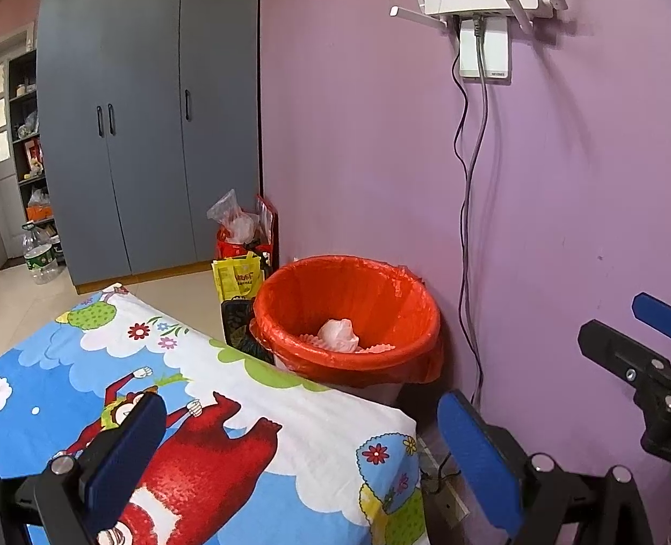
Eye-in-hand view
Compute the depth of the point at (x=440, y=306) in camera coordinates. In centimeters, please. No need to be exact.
The distance between the lens and the point at (x=440, y=306) is 51 centimeters.
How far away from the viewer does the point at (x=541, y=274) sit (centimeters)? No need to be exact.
In camera coordinates, the point at (x=541, y=274) has a depth of 33 centimeters.
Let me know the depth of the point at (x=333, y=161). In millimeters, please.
The distance between the lens and the point at (x=333, y=161) is 830 millimeters.
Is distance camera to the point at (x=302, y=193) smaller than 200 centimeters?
yep
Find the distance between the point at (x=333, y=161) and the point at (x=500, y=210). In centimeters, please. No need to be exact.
Straight-line distance, the point at (x=333, y=161) to the point at (x=500, y=210): 54 centimeters.
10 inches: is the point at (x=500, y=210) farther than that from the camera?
yep
